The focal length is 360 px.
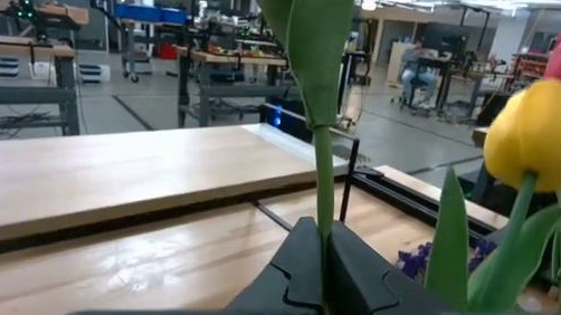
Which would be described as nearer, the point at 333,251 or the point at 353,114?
the point at 333,251

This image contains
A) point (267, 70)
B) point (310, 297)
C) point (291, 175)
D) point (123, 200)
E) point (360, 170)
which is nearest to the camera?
point (310, 297)

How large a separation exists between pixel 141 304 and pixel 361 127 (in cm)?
472.1

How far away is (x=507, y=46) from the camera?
5236 mm

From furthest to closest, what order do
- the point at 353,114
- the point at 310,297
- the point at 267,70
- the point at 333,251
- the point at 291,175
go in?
the point at 353,114
the point at 267,70
the point at 291,175
the point at 333,251
the point at 310,297

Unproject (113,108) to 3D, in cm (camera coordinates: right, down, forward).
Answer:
(-196.7, -56.8, 434.6)

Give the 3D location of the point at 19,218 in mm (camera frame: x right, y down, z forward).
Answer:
(-186, 44, 260)

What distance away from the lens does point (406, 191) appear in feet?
2.455

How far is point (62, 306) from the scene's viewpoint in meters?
0.376

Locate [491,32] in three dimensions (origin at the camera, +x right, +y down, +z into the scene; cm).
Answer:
(312.3, -184.5, 532.0)

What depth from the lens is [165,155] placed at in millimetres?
411

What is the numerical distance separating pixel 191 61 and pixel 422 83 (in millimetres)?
3687

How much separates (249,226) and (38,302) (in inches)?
11.38

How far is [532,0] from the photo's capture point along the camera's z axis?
16.155 ft

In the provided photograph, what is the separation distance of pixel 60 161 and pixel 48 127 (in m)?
3.343

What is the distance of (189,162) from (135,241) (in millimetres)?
182

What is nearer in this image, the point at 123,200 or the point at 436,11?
the point at 123,200

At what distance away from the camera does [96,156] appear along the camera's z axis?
1.260ft

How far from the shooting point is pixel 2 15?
122.19 inches

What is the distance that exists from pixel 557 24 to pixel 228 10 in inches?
175.77

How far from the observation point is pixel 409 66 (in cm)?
564.7

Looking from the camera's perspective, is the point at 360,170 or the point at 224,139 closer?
the point at 224,139

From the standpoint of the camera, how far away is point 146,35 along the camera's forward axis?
5.672 metres
